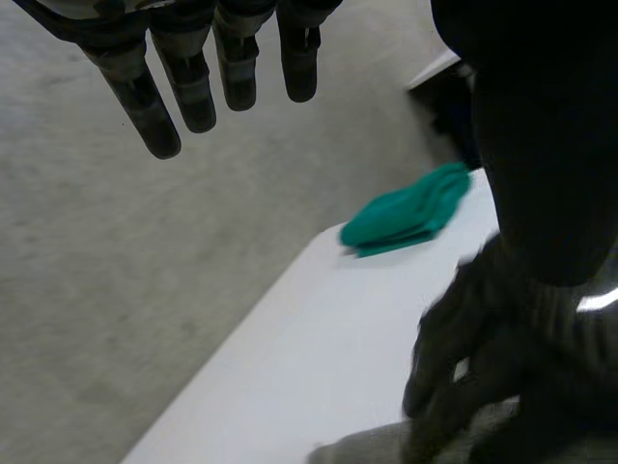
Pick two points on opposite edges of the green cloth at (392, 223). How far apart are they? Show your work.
True size ≈ 23.6 cm
Opposite edges: (347, 245), (468, 187)
Size in the image = √((468 − 347)² + (245 − 187)²) = 134 px
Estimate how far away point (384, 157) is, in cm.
139.6
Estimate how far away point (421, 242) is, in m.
0.60
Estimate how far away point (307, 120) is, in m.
1.13
